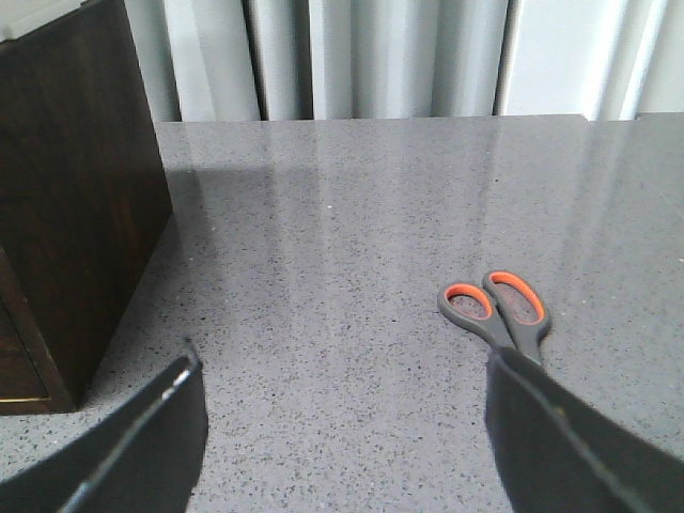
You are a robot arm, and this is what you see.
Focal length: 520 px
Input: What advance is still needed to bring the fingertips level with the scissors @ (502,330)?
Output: 228 millimeters
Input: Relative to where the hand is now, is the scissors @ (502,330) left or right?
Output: Right
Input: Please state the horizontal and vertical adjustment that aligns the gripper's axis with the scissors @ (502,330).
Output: Right 114 millimeters / down 117 millimeters
